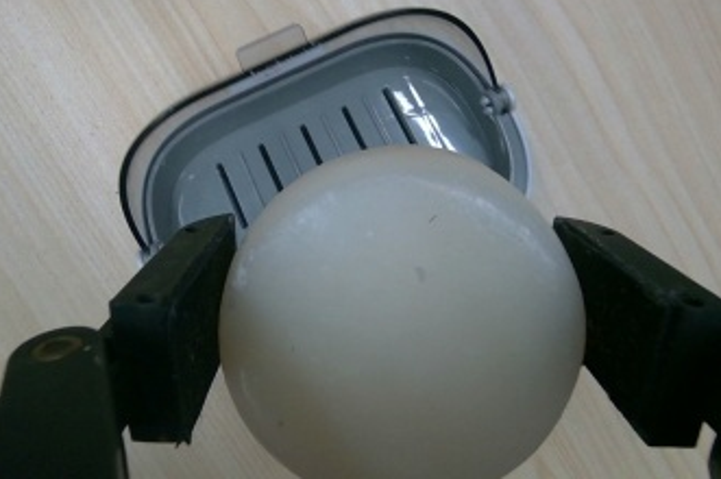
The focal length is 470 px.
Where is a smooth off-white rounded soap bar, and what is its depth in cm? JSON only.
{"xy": [404, 312], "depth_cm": 7.7}
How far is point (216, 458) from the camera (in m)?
0.201
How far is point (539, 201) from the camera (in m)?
0.208
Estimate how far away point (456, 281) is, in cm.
7.7
